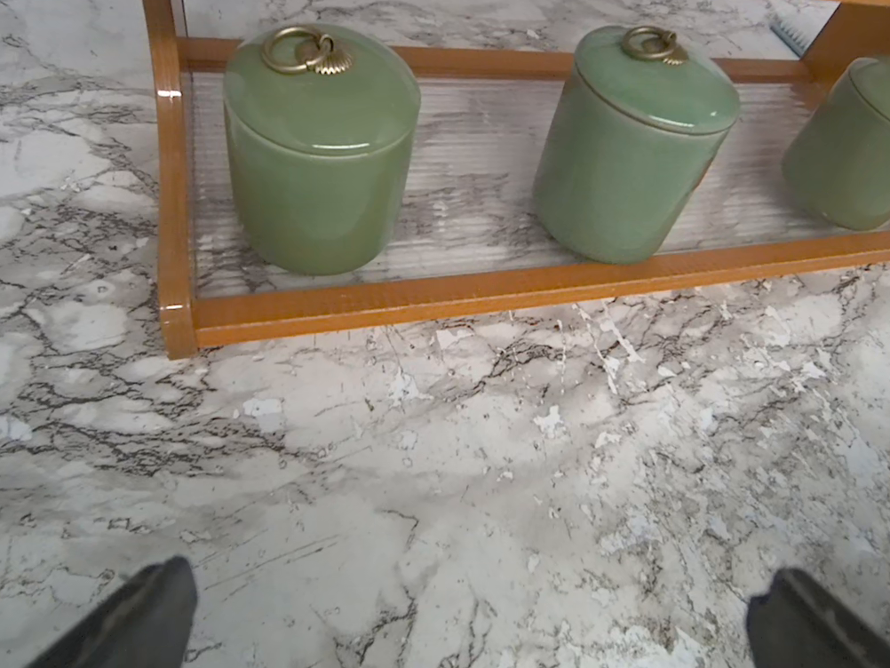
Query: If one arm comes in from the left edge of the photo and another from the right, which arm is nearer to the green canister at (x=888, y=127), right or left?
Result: right
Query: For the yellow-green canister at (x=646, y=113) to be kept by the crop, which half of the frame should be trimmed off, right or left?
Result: left
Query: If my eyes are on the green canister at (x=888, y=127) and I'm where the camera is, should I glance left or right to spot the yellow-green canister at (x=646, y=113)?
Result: left
